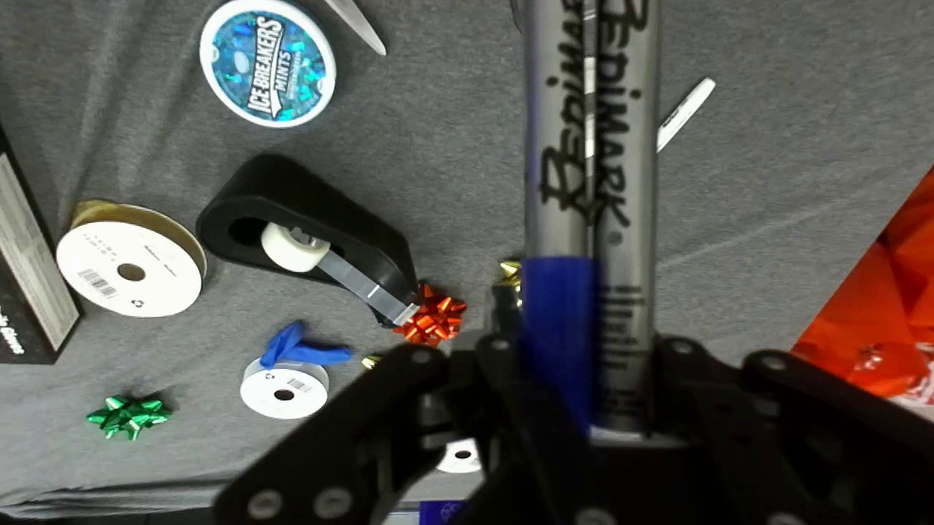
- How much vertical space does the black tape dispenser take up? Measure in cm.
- 6.6 cm
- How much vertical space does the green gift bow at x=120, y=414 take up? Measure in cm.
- 3.0 cm
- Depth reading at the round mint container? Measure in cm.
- 31.8 cm
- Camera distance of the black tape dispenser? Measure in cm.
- 34.0 cm
